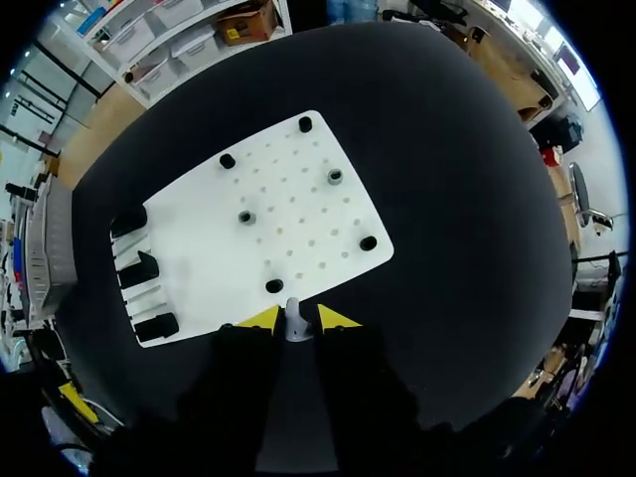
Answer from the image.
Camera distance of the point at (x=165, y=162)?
20.0 cm
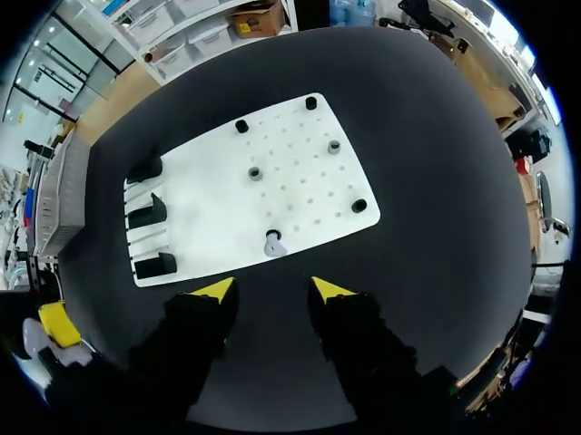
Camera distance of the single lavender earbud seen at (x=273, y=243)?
14.2 cm
